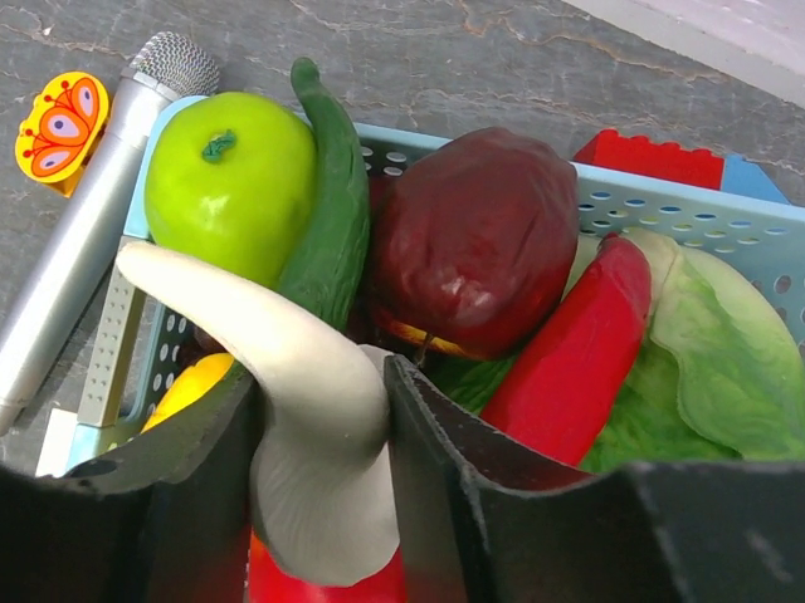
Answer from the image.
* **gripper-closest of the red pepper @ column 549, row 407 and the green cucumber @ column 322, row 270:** green cucumber
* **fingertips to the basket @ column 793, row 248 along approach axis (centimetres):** 8
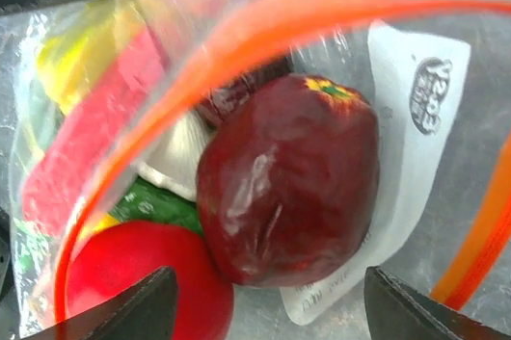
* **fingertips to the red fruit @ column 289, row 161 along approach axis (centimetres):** 3
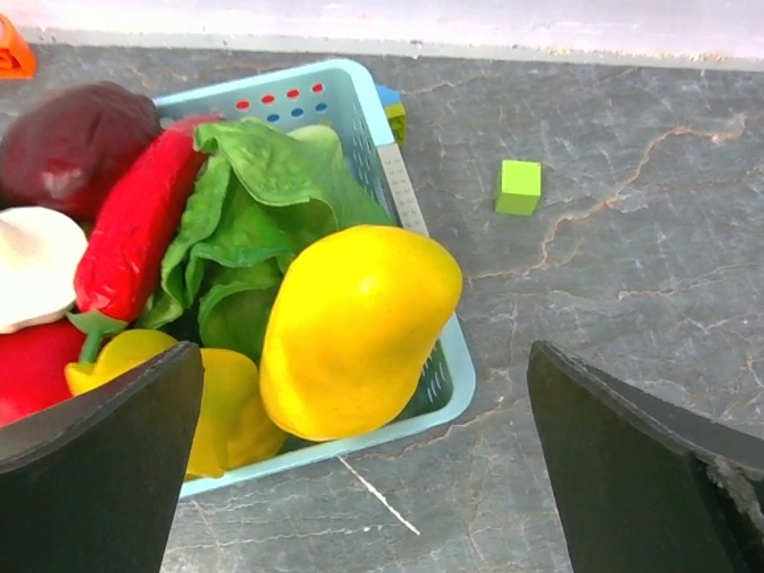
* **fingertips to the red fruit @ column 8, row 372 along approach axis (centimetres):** 3
